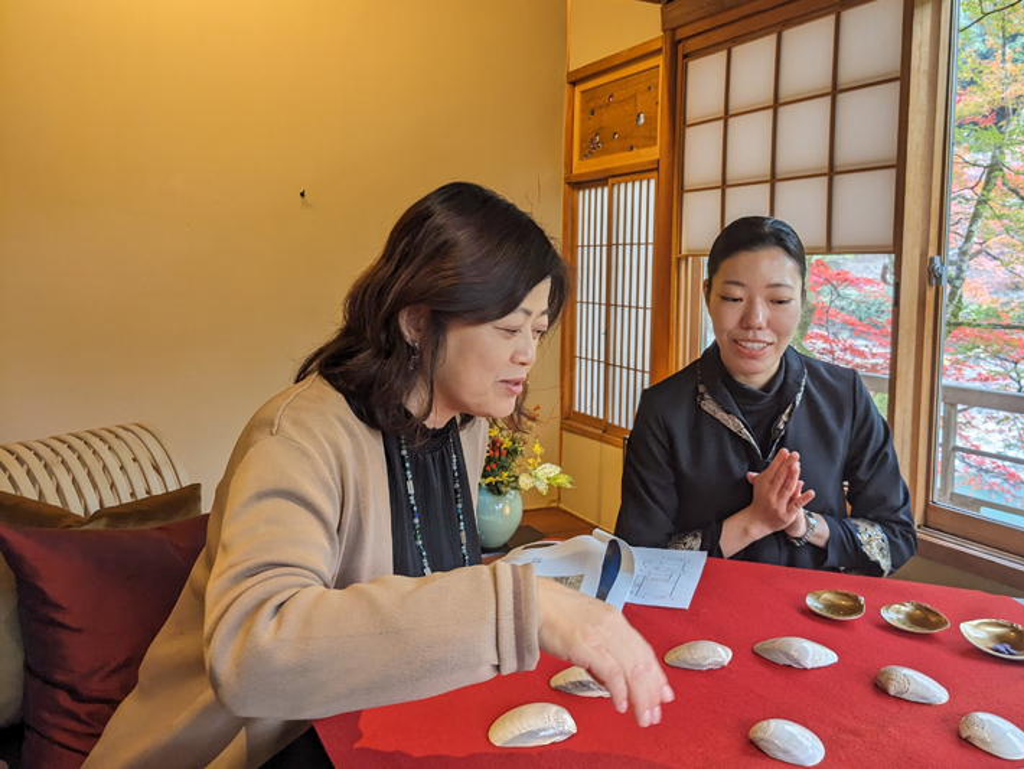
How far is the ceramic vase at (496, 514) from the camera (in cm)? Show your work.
Endpoints: (486, 488), (486, 549)
Actual size ≈ 24.1 cm
Size in the image = 549 - 488 = 61 px
Focal length ≈ 770 px
Depth = focal length · actual size / size in the image = 770 · 24.1 / 61 = 304.2 cm
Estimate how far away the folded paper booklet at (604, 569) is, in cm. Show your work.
Endpoints: (505, 555), (693, 596)
Actual size ≈ 31.5 cm
Size in the image = √((693 - 505)² + (596 - 555)²) = 192 px
Depth = focal length · actual size / size in the image = 770 · 31.5 / 192 = 126.3 cm
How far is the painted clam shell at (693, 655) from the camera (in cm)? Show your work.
Endpoints: (664, 656), (732, 655)
Actual size ≈ 9.1 cm
Size in the image = √((732 - 664)² + (656 - 655)²) = 68 px
Depth = focal length · actual size / size in the image = 770 · 9.1 / 68 = 103.0 cm
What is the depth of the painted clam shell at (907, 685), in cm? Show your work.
Endpoints: (876, 675), (948, 697)
Actual size ≈ 9.2 cm
Size in the image = √((948 - 876)² + (697 - 675)²) = 75 px
Depth = focal length · actual size / size in the image = 770 · 9.2 / 75 = 94.5 cm
